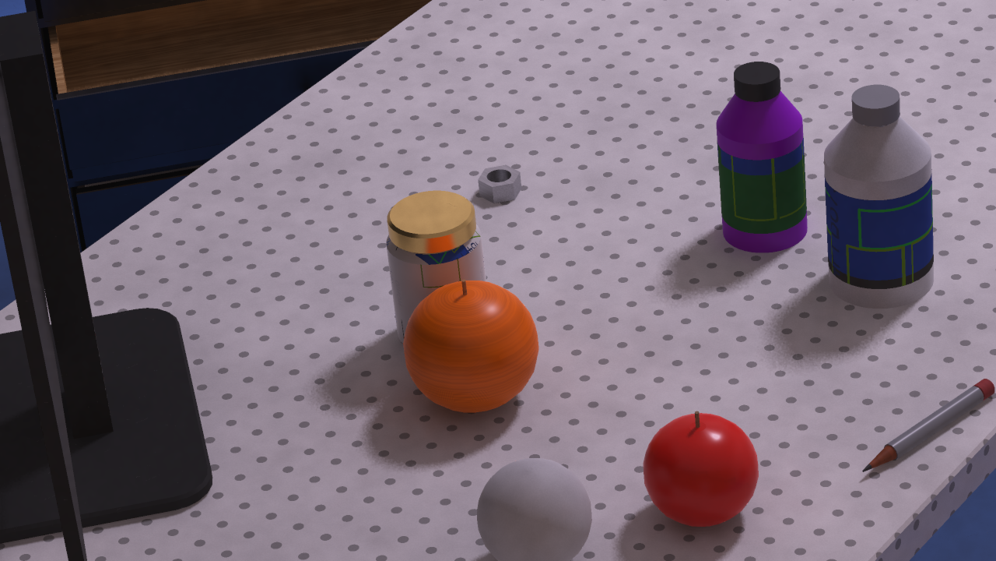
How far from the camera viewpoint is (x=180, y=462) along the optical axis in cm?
203.5

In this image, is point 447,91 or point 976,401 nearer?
point 976,401

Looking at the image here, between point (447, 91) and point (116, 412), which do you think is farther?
point (447, 91)

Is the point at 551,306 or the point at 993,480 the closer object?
the point at 551,306

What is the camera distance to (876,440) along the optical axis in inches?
79.00

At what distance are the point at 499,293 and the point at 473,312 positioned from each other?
2.8 cm

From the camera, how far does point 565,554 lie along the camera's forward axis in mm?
1900

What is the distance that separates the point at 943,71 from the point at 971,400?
1.375ft

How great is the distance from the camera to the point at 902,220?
2091mm

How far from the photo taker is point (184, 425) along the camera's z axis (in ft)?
6.783

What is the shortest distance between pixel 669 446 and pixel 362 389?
25.8 cm

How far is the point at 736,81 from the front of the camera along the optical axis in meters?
2.147

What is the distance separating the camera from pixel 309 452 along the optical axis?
6.723 feet

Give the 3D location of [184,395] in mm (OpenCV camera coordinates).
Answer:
(-199, 73, 2096)

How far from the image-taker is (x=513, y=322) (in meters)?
2.033

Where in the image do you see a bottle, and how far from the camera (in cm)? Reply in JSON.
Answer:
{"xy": [878, 205], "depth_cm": 208.3}

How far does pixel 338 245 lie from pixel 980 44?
1.651ft

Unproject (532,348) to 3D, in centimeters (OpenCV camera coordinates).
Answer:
(2.1, 4.2, 204.4)
